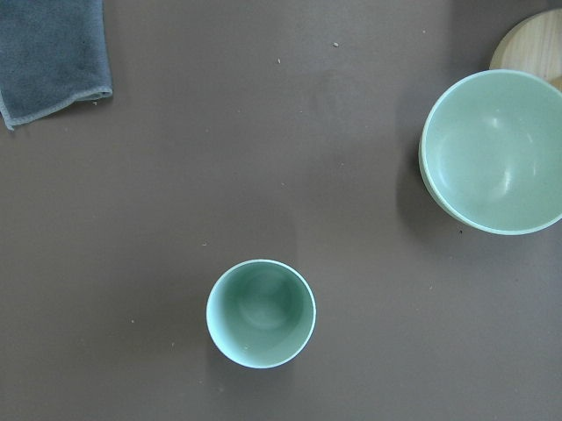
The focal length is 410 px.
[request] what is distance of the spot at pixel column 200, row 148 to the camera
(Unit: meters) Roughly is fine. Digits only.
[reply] 0.38
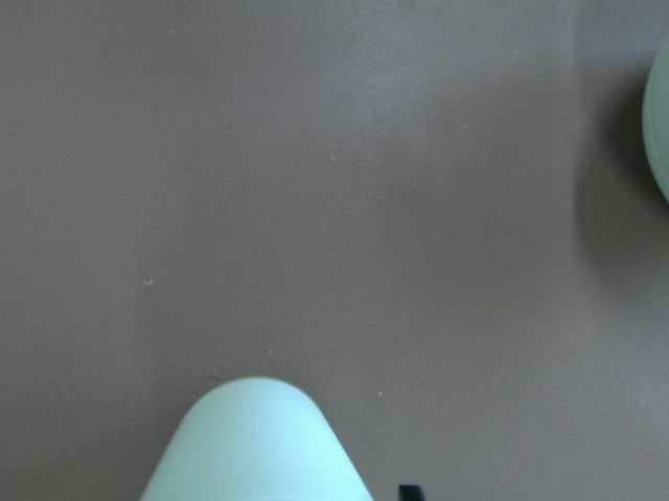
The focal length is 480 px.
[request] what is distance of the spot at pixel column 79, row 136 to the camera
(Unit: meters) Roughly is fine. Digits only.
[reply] 0.20
